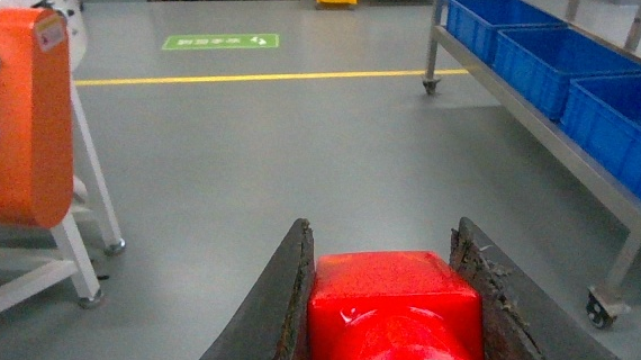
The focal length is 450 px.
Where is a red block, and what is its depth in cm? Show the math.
Pixel: (396, 322)
Edge pixels: (309, 325), (481, 325)
Span in the image = 481 − 309 = 172 px
Real span ≈ 3.1 cm
Distance = focal length × real span / span in the image = 450 × 3.1 / 172 = 8.1 cm
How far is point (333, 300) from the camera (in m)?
0.079
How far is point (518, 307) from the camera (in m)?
0.069
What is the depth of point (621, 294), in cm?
118.7
